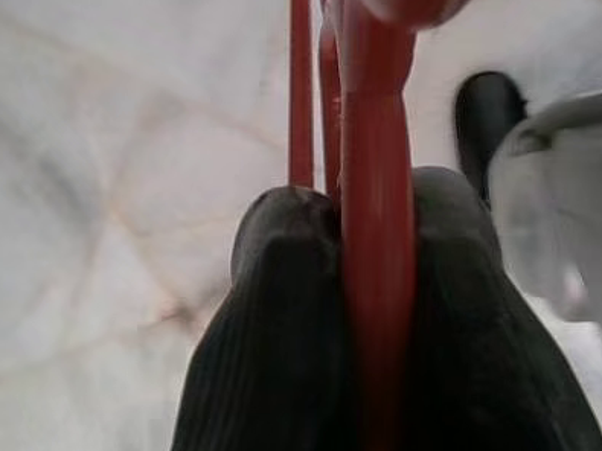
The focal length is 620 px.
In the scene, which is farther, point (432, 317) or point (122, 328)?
point (122, 328)

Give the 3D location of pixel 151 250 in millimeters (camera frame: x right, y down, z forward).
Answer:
(-161, 26, 671)

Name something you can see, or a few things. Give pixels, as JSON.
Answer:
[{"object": "red hanger", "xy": [380, 154]}]

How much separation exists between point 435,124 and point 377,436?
0.55 meters

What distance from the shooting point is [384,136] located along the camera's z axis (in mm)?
67

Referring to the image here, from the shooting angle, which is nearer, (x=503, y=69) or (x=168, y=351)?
(x=503, y=69)

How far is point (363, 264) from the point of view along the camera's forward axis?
6.6 cm

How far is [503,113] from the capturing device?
556 millimetres

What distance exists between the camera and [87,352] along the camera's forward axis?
0.73 m

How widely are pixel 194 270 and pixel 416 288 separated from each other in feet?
2.02

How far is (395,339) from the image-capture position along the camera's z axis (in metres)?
0.07

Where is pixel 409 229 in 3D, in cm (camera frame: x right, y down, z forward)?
(1.2, 0.0, 6.7)

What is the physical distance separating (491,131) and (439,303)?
1.733 ft

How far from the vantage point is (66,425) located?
2.530 ft

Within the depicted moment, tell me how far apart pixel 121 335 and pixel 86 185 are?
0.18m

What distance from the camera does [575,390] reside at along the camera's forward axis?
60 millimetres

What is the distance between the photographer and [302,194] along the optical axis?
8.1 cm
